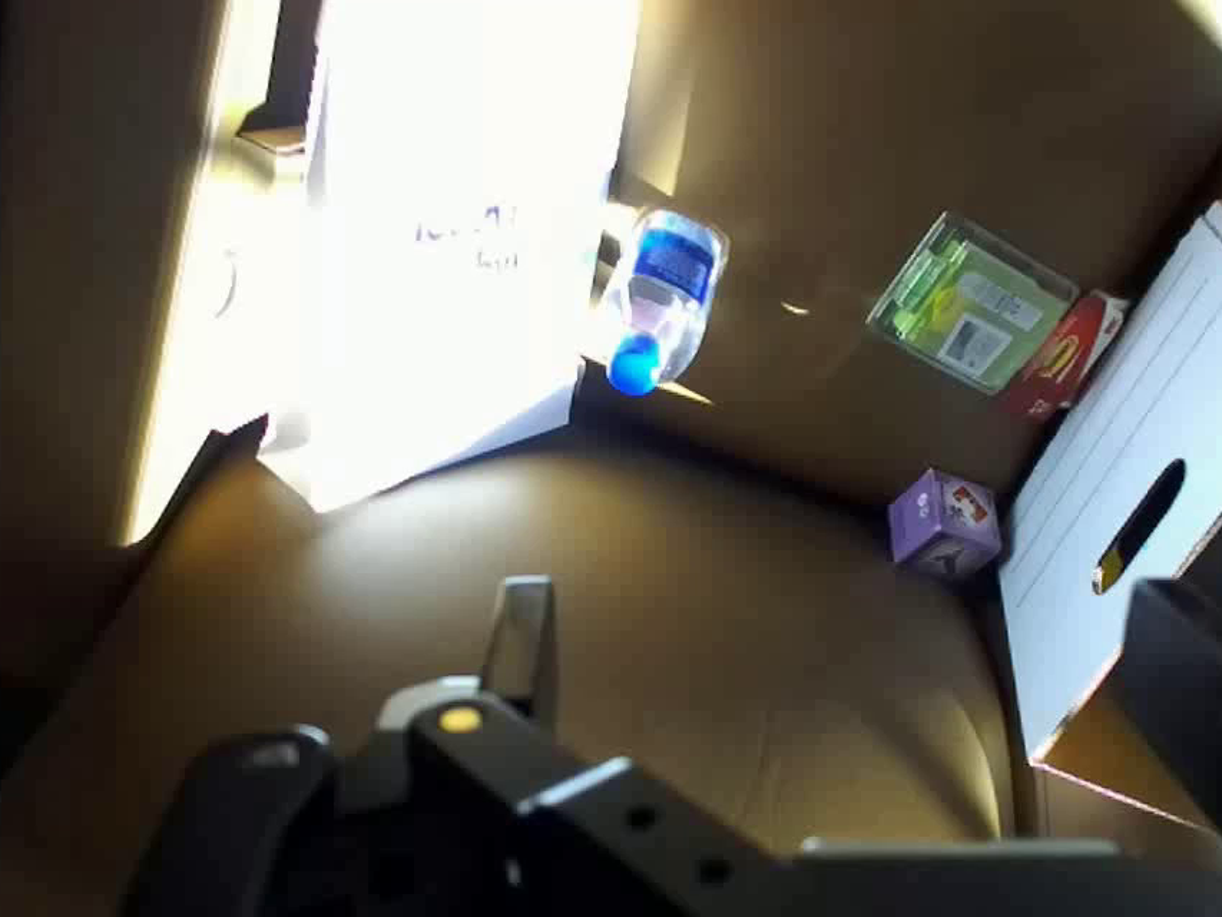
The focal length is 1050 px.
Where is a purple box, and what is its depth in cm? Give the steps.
Location: (946, 517)
Edges: (890, 507), (1001, 545)
Size in the image = √((1001 - 890)² + (545 - 507)²) = 117 px
Physical size ≈ 9.3 cm
Depth = focal length × physical size / size in the image = 1050 × 9.3 / 117 = 83.5 cm
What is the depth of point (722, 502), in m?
0.82
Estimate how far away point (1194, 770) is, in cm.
14.1
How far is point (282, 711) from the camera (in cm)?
58.2
